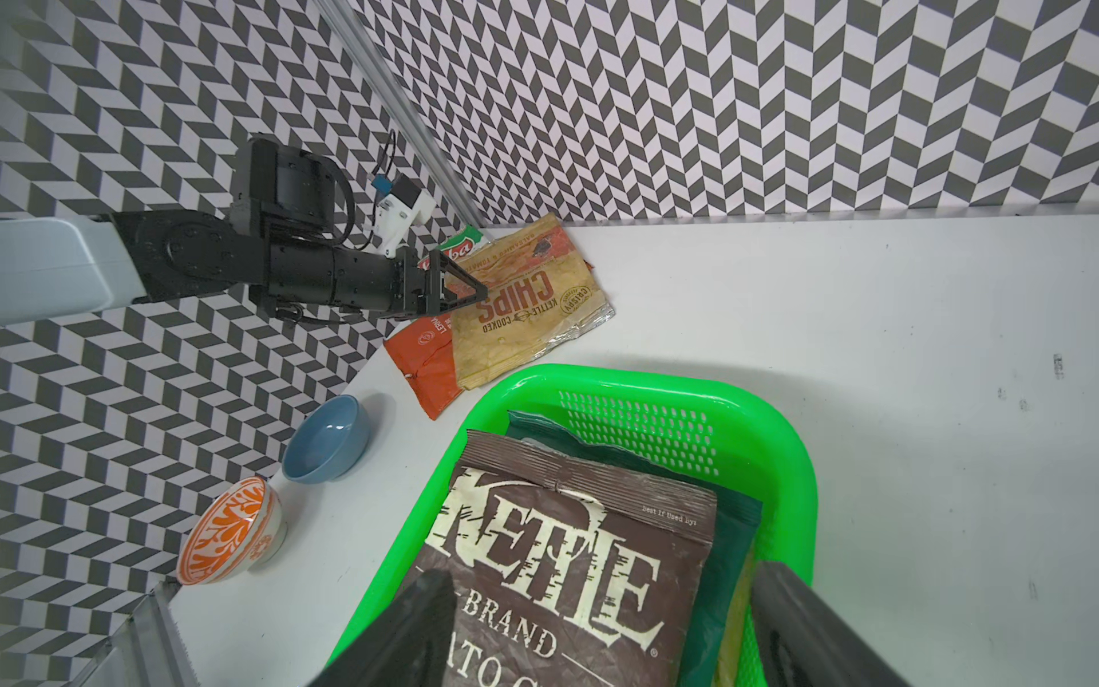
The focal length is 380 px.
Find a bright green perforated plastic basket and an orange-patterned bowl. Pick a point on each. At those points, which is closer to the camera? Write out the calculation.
Bright green perforated plastic basket: pixel (696, 425), depth ≈ 27.7 cm
Orange-patterned bowl: pixel (212, 547), depth ≈ 47.7 cm
Compare the depths: 27.7 < 47.7
Answer: bright green perforated plastic basket
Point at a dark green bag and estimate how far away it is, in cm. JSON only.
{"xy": [738, 509], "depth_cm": 24.7}
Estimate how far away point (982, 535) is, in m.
0.24
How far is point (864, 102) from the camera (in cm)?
36.9
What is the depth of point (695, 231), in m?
0.51
